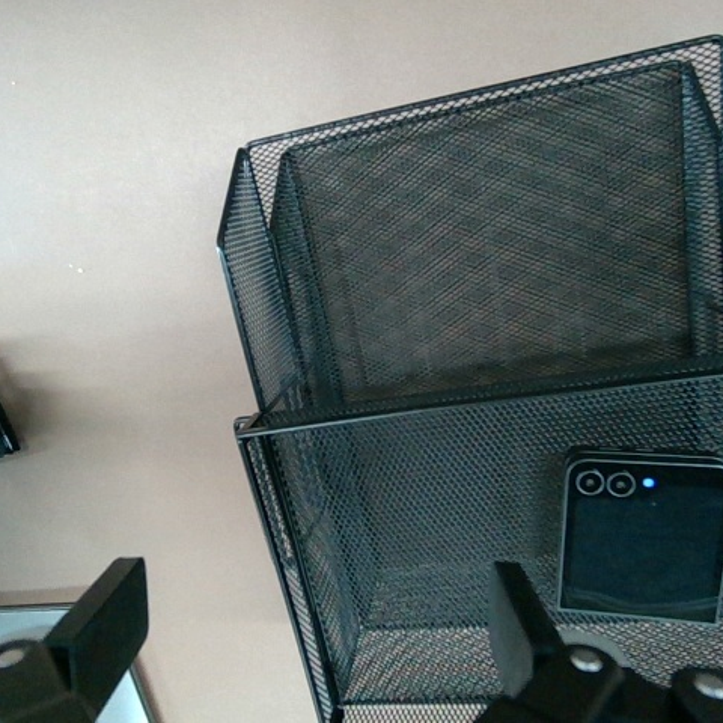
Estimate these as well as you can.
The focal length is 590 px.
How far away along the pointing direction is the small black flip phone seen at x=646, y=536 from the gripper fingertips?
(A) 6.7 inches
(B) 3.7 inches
B
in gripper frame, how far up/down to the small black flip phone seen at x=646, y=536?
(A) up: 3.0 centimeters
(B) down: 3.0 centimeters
B
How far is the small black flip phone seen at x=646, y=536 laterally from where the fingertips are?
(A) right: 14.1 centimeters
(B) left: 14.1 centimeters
A
